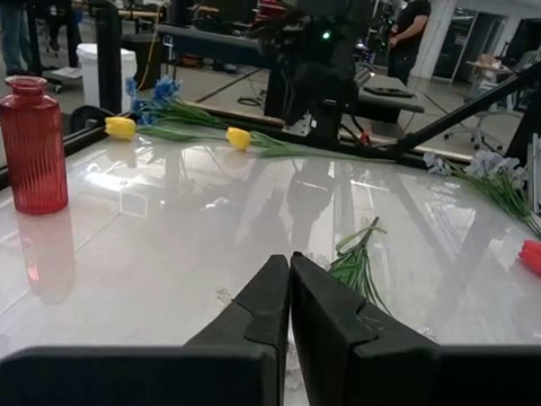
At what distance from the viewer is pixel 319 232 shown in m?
0.441

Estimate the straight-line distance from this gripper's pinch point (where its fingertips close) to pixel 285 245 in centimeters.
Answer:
29.8

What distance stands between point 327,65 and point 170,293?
0.357 meters

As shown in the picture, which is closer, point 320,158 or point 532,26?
point 320,158

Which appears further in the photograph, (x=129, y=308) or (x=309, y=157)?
(x=309, y=157)

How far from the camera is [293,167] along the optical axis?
61.7 cm

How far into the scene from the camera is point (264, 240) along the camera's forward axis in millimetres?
406

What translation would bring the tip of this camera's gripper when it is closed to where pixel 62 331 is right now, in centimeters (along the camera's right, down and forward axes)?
(-15.9, 7.4, 15.0)

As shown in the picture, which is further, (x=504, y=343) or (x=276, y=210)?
(x=276, y=210)

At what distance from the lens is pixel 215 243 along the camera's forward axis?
0.389 metres

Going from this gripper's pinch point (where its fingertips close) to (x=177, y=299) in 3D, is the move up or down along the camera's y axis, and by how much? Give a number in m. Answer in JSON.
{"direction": "down", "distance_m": 0.062}

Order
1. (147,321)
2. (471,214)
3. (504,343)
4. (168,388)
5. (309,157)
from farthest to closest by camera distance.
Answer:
(309,157) → (471,214) → (504,343) → (147,321) → (168,388)

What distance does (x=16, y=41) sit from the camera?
146.34 inches

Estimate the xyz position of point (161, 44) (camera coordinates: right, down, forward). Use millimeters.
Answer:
(-330, -479, 1092)

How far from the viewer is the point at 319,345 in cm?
7.4

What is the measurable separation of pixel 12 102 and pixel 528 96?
0.781m

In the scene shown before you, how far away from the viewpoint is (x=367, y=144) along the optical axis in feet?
2.397

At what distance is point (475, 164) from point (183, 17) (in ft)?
3.120

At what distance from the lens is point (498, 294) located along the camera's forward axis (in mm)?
388

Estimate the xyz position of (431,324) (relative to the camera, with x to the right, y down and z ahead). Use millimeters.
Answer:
(144, 109, 331)

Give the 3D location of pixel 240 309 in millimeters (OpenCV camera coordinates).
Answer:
(-6, 21, 71)

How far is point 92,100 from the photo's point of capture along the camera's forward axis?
3.041 m

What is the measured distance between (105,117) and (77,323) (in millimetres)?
446

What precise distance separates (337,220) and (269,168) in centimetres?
16.7

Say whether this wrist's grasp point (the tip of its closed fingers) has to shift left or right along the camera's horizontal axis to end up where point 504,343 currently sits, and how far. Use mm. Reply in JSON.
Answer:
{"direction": "right", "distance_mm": 200}

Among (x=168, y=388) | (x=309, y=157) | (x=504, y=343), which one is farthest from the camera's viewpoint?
(x=309, y=157)

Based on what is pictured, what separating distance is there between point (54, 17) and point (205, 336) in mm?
5160
